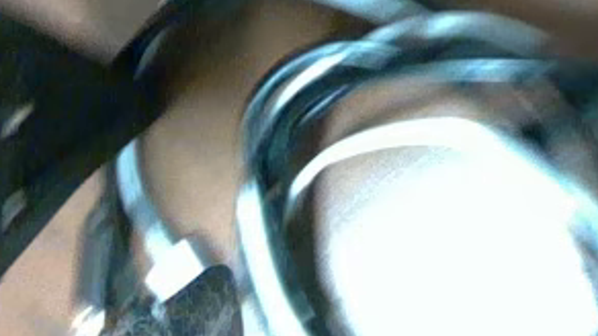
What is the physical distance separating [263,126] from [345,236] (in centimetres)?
3.7

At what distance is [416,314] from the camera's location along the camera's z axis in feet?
0.56

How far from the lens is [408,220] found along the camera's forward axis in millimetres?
168

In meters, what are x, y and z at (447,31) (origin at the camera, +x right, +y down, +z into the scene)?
(0.036, -0.033, 0.156)

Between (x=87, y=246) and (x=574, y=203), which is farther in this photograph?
(x=87, y=246)

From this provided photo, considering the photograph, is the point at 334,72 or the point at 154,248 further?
the point at 154,248

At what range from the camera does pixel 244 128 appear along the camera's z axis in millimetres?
190

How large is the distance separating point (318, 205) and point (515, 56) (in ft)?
0.22

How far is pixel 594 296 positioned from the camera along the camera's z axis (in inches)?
5.78

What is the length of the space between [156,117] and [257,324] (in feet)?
0.22

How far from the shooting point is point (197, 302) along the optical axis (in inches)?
3.56

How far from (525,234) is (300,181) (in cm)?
6.2

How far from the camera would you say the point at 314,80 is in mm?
174

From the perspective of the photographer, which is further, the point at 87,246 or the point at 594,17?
the point at 87,246

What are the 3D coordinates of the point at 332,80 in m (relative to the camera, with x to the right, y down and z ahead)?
(0.009, -0.023, 0.172)

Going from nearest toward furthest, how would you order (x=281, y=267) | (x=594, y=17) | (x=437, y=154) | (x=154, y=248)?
(x=594, y=17) → (x=437, y=154) → (x=281, y=267) → (x=154, y=248)

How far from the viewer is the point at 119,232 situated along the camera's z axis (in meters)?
0.22

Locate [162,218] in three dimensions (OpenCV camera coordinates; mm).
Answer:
(-39, 14, 210)

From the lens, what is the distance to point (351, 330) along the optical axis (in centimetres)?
18.1

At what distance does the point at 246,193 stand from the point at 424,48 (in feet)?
0.21

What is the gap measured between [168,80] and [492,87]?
9.7cm

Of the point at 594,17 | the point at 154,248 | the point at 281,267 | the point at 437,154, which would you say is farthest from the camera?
the point at 154,248

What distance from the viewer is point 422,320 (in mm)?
170
